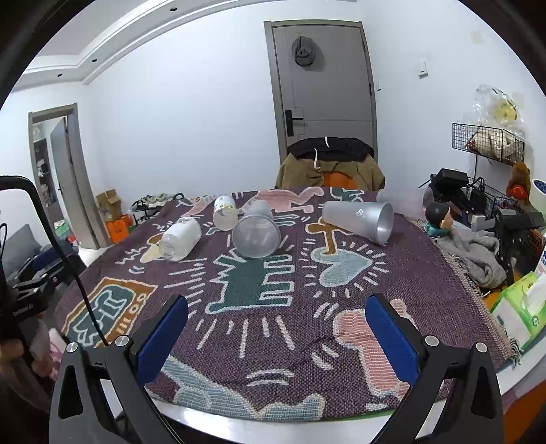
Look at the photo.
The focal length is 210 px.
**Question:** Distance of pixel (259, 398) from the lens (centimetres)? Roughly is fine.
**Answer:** Around 16 cm.

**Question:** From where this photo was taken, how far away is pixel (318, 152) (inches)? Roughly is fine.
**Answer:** Around 43 in.

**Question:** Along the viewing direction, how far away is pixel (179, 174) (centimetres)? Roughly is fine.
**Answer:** Around 191 cm.

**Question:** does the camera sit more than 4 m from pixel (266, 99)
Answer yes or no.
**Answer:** No.

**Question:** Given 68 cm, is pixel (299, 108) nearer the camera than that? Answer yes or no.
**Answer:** No.

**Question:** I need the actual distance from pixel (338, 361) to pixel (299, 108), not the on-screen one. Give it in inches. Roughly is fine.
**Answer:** Around 71 in.

